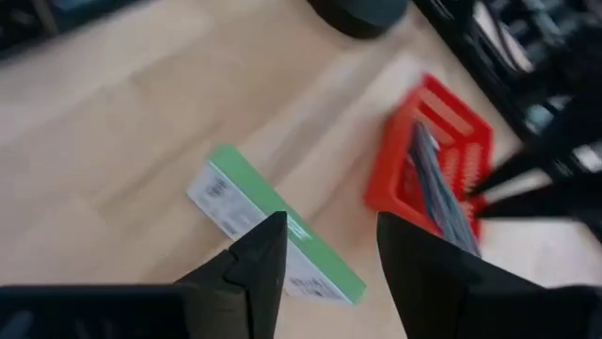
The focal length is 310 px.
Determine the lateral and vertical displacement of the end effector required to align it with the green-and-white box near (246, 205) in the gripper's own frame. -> Go 0.041 m to the left and 0.021 m down.
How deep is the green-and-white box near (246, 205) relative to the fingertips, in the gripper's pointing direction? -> 0.056 m more.
